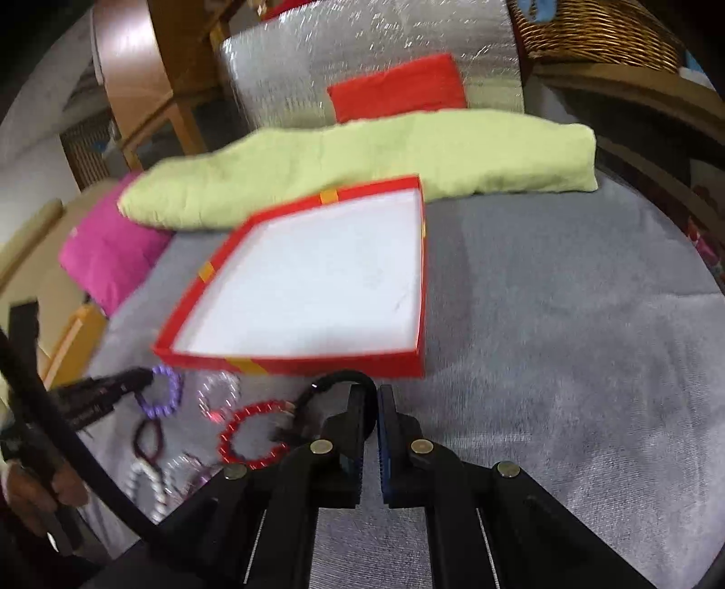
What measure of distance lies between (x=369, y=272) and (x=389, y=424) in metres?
0.177

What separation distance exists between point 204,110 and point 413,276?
103.9cm

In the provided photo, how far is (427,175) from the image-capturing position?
323 mm

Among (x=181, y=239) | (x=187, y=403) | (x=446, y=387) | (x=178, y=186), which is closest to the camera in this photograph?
(x=446, y=387)

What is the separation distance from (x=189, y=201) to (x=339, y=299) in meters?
0.376

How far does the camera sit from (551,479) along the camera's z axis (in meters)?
0.105

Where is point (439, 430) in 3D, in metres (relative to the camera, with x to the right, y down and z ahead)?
(0.041, 0.062, 0.144)

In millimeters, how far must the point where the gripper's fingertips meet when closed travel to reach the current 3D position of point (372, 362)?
36

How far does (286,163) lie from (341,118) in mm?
520

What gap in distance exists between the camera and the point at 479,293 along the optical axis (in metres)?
0.208

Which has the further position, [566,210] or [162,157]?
[162,157]

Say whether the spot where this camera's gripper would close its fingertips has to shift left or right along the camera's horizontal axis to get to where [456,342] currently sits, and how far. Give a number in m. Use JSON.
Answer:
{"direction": "right", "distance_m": 0.059}

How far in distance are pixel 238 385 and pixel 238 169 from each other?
408 millimetres

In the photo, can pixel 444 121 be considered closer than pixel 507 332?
No

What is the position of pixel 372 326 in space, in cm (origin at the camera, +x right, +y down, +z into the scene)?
(0.4, 0.6, 20.7)

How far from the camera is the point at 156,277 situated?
0.424 m

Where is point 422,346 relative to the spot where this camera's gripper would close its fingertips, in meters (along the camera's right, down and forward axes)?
(0.031, -0.020, 0.031)

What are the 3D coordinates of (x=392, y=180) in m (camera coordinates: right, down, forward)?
(0.032, -0.179, 0.325)

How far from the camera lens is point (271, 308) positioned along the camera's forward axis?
0.825 feet

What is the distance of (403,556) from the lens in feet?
0.332

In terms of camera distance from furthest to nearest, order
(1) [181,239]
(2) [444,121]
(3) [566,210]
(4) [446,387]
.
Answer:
(1) [181,239], (2) [444,121], (3) [566,210], (4) [446,387]

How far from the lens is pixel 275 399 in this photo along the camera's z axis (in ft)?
0.608

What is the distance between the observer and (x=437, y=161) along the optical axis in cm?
32.2

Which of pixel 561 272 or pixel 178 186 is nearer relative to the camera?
pixel 561 272

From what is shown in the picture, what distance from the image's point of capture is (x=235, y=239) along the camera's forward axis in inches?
14.25

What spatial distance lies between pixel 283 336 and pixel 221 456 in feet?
0.356

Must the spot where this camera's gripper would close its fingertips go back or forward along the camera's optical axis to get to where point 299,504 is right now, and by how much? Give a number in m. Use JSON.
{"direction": "back", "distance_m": 0.074}
